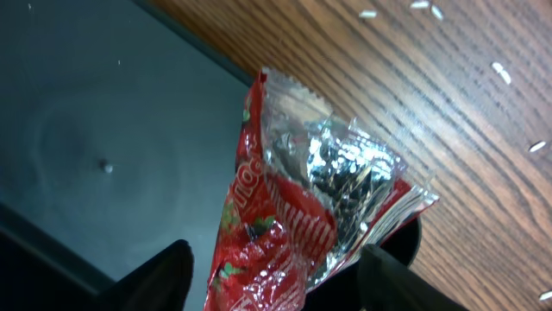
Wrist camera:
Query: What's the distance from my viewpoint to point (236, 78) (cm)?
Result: 13.4
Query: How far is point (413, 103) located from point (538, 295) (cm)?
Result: 11.9
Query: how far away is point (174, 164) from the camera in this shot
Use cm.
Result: 14.8
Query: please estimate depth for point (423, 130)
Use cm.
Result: 13.0
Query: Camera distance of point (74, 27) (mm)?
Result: 138
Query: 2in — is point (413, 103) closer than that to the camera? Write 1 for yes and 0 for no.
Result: 0
